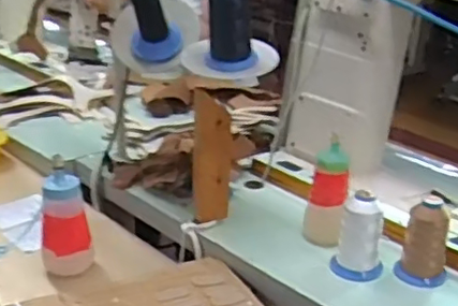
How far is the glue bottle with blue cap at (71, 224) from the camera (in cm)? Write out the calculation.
Edges: (56, 156), (72, 276)
Actual size ≈ 15.3 cm
Size in the image = √((72 − 56)² + (276 − 156)²) = 121 px
Focal length ≈ 660 px
Depth = focal length × actual size ÷ size in the image = 660 × 15.3 ÷ 121 = 83.5 cm
